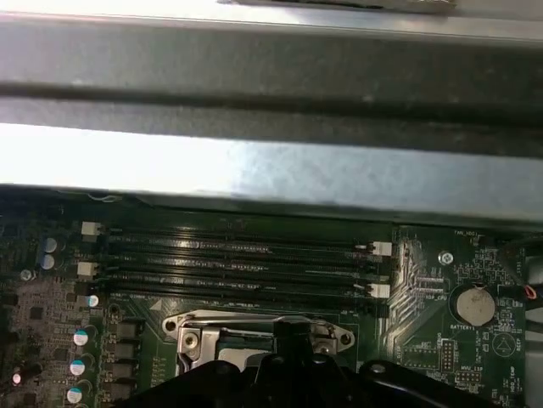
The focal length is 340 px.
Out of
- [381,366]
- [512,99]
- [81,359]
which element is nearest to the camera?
[512,99]

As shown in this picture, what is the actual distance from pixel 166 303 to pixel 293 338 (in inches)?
3.05

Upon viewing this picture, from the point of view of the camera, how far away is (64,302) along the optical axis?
0.183 meters

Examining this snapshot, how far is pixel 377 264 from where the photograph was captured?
16.8 centimetres

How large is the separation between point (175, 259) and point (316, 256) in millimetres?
76

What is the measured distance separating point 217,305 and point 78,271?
72mm

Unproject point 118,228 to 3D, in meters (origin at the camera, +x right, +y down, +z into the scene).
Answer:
(-0.083, 0.011, 0.184)

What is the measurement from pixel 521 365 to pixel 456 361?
34mm

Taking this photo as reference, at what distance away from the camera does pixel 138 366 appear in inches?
7.04

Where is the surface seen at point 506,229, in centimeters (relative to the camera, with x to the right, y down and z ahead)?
(12.6, 1.2, 17.7)

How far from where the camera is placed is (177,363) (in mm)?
175

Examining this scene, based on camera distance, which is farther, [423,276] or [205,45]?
[423,276]

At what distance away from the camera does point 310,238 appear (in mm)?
182

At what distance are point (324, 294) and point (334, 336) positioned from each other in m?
0.022

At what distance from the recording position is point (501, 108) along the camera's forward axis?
1.40 inches

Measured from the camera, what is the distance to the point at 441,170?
0.119 feet

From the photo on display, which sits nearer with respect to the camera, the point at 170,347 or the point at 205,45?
the point at 205,45

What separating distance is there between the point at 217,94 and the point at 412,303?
177 mm

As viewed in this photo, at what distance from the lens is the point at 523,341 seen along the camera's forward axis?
0.178 meters

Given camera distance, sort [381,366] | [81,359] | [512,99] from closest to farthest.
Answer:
[512,99], [381,366], [81,359]

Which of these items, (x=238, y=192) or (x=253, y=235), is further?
(x=253, y=235)

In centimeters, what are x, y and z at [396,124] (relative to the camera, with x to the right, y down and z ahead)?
(1.4, -0.9, 3.7)

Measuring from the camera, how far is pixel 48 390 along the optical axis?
0.178 metres
